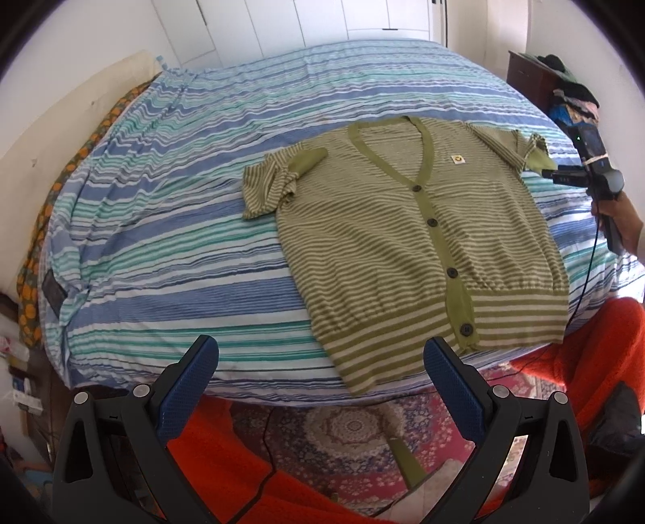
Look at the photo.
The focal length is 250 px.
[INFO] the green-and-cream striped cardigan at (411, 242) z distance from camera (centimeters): 32.3
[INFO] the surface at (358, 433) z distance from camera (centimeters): 59.2
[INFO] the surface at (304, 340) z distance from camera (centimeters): 29.6
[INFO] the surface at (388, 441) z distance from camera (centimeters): 56.5
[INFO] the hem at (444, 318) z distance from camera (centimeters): 26.4
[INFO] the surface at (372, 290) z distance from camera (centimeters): 30.0
